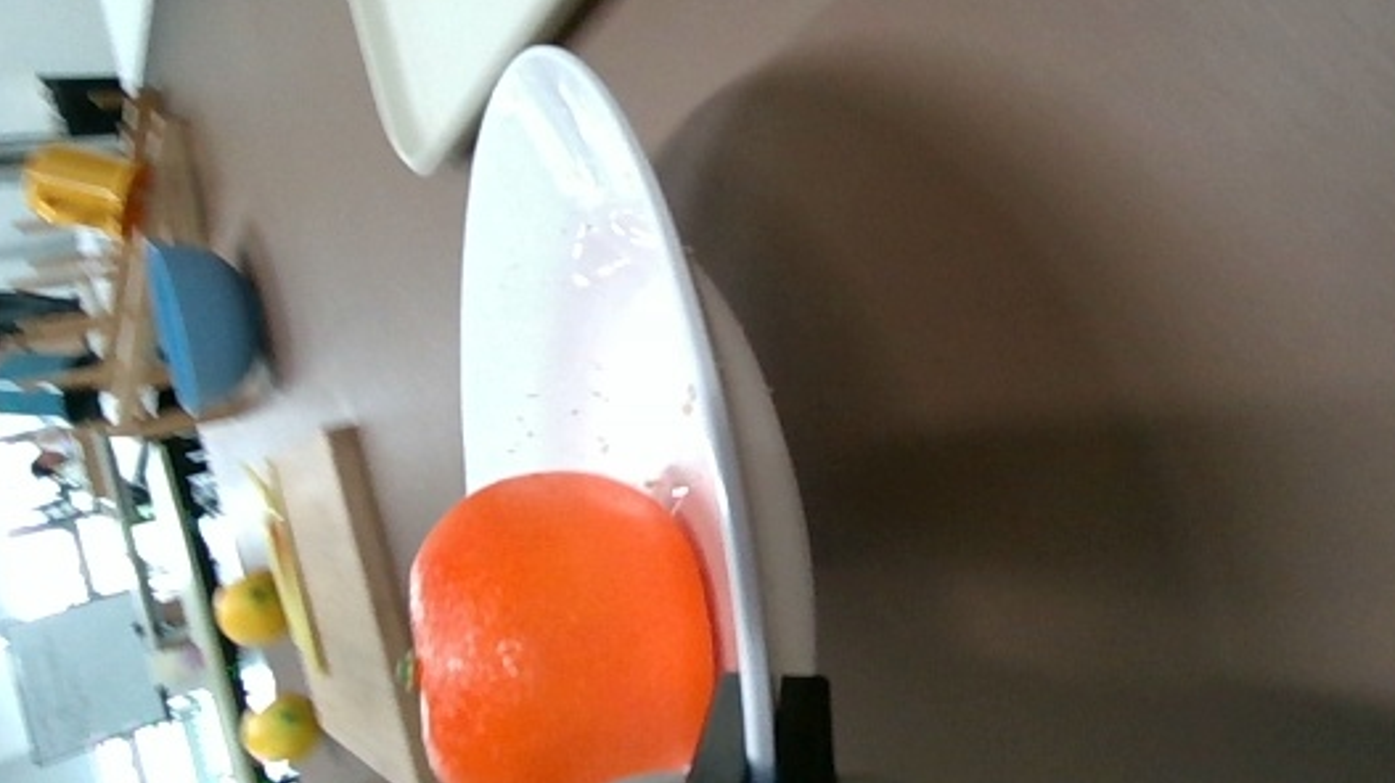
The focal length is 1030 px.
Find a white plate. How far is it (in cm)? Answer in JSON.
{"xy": [610, 363], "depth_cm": 24.9}
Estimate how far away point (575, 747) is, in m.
0.188
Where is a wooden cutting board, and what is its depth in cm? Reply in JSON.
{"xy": [350, 585], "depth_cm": 63.8}
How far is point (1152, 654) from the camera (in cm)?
18.3
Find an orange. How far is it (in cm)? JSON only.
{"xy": [562, 625], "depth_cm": 19.3}
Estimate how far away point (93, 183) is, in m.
0.855
